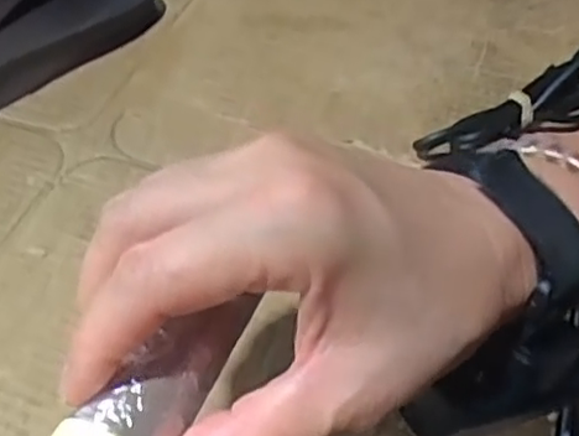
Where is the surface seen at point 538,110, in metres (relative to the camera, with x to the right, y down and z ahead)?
(0.131, -0.057, 0.406)

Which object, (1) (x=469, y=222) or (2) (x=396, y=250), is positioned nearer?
(2) (x=396, y=250)

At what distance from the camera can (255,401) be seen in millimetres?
202

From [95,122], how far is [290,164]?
0.253 metres

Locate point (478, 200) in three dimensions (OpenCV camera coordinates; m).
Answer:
(0.056, -0.006, 0.230)

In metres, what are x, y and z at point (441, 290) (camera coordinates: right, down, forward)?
(0.040, 0.019, 0.205)

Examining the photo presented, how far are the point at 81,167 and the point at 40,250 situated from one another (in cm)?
5.6

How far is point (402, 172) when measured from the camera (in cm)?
22.9

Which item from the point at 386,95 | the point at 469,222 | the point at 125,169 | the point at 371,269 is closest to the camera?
the point at 371,269

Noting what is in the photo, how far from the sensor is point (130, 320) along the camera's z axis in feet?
0.601

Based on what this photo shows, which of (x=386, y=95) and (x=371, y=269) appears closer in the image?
(x=371, y=269)

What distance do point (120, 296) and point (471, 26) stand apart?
0.365 meters

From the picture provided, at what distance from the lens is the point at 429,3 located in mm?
505

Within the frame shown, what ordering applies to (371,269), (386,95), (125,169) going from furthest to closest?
(386,95) → (125,169) → (371,269)

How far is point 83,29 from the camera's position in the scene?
0.441m

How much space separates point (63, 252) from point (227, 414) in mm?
180

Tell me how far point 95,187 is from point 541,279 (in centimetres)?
23.3

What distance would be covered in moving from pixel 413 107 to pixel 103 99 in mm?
178

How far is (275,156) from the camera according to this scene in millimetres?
195

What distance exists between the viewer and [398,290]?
19.8 cm

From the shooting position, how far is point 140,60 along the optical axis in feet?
1.461

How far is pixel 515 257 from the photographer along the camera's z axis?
0.743 ft

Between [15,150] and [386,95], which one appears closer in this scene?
[15,150]
